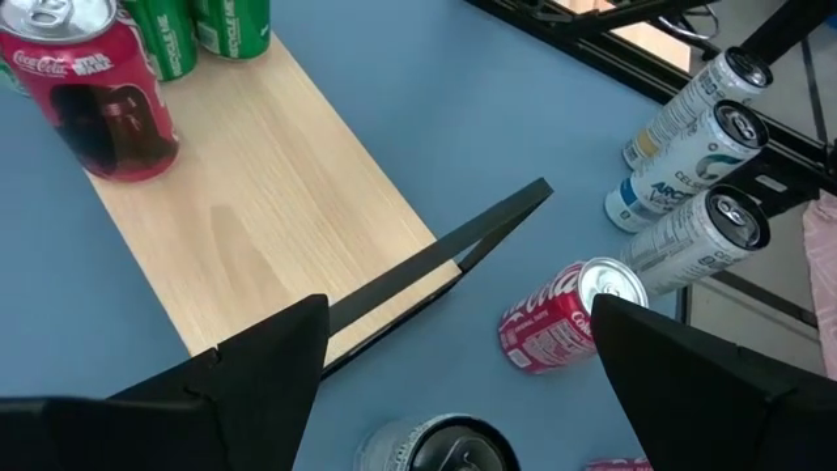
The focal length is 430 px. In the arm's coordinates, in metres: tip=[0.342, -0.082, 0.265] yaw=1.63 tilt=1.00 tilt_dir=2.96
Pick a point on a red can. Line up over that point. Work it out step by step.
Red can: pixel (113, 97)
Spot straight below the gripper: (317, 452)
Offset right in the picture ~ -0.165 m
Offset up in the picture ~ 0.169 m
Picture right, in the arm's axes = (cos(yaw), sin(yaw)) = (cos(1.63), sin(1.63)) = (-0.059, 0.998)
Picture up, in the arm's axes = (-sin(yaw), cos(yaw)) = (-0.998, -0.059)
Move = offset right * picture right + offset up * picture up = -0.165 * (-0.059, 0.998) + 0.169 * (-0.998, -0.059) = (-0.159, -0.175) m
New position = tip + move = (0.342, -0.082) + (-0.159, -0.175) = (0.183, -0.257) m
Length of the move = sqrt((-0.159)**2 + (-0.175)**2) = 0.236 m
Lined up already (within 0.02 m)? 0.236 >= 0.02, so no
